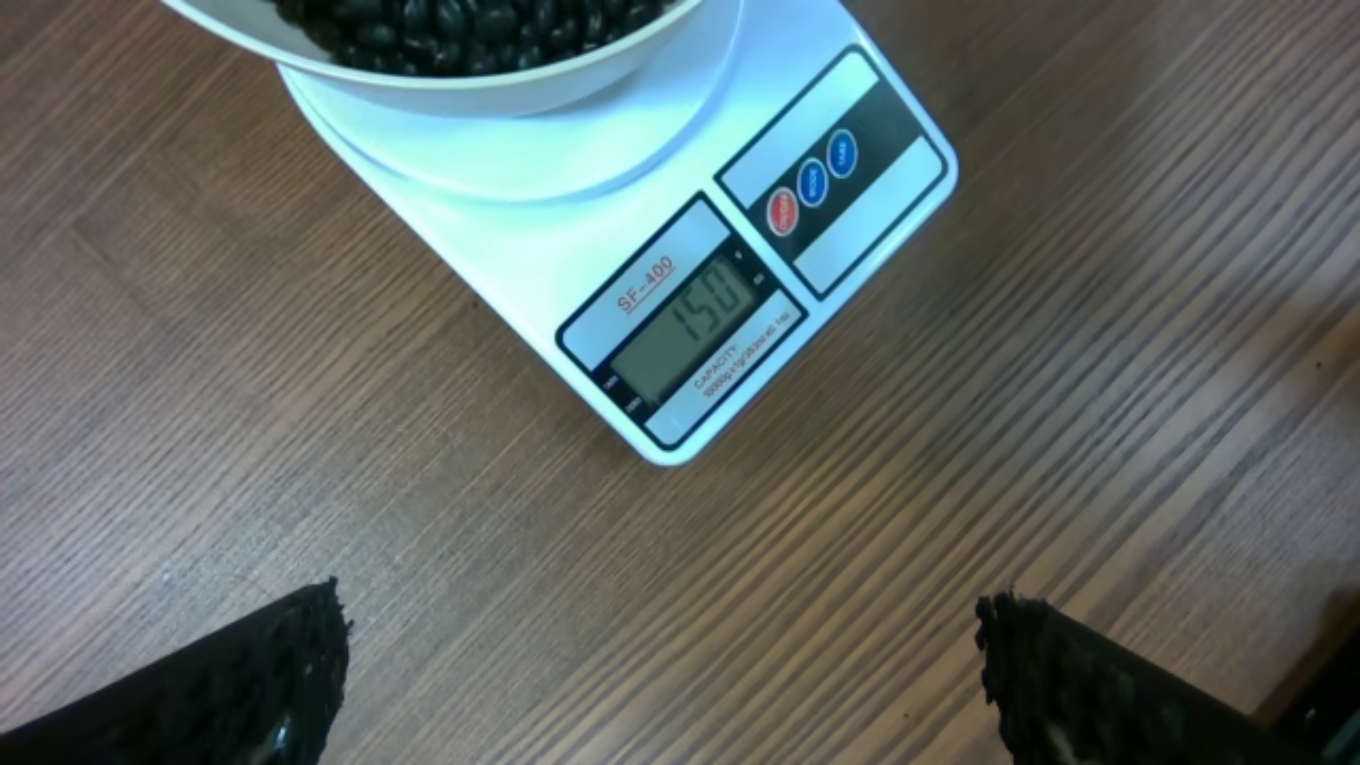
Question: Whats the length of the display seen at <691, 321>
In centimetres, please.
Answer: Approximately 5.0 centimeters

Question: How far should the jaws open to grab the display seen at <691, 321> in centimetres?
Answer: Approximately 2.0 centimeters

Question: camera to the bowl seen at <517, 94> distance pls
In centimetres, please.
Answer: Approximately 14.3 centimeters

